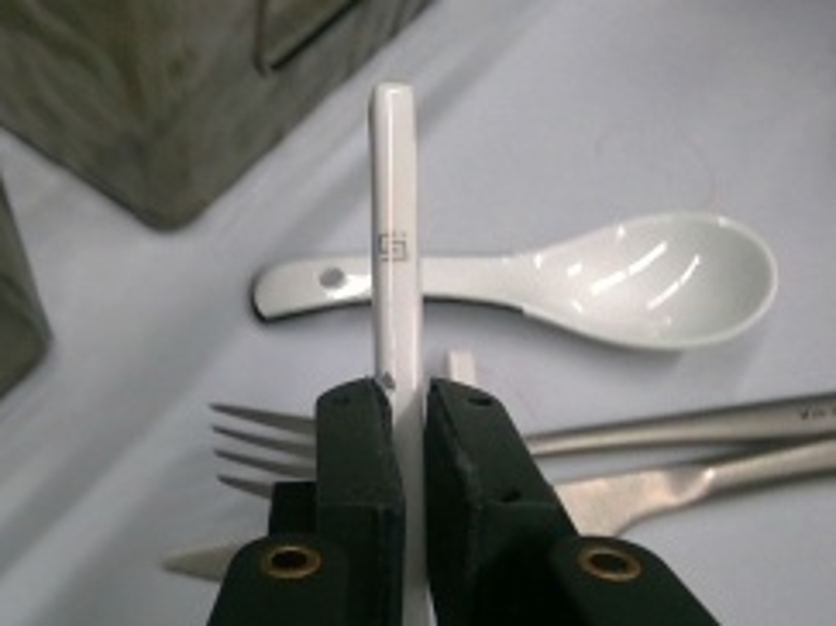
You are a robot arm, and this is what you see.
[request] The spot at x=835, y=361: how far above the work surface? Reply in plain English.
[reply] The spot at x=835, y=361 is 0mm above the work surface.
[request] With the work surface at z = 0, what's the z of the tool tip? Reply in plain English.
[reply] To bring its tips level with the work surface, the hand must descend 64mm.
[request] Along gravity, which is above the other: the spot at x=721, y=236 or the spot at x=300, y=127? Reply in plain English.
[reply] Of the spot at x=721, y=236 and the spot at x=300, y=127, the spot at x=721, y=236 is higher.
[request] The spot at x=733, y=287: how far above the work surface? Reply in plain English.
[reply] Measured up from the work surface, the spot at x=733, y=287 is at 19mm.
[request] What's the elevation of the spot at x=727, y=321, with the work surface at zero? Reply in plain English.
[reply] Relative to the work surface, the height of the spot at x=727, y=321 is 18mm.
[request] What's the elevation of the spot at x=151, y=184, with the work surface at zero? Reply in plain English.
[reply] Relative to the work surface, the height of the spot at x=151, y=184 is 17mm.
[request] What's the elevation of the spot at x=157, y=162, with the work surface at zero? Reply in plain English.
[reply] Relative to the work surface, the height of the spot at x=157, y=162 is 26mm.
